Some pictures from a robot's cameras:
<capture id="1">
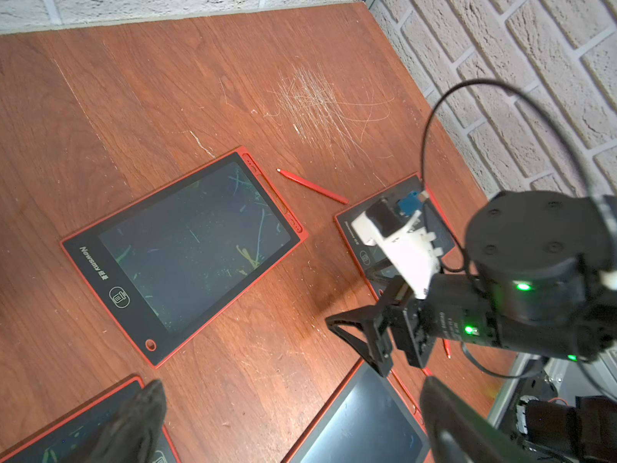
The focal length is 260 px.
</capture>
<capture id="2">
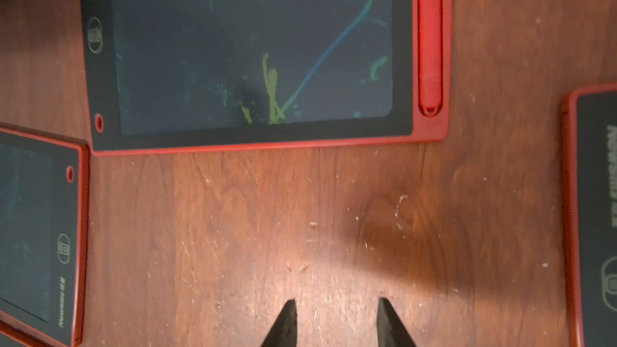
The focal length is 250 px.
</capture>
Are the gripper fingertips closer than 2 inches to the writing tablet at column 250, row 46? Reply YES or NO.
NO
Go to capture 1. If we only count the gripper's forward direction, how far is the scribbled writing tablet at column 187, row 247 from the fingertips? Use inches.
7.3 inches
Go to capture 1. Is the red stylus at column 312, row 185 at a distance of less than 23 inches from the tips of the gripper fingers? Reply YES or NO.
YES
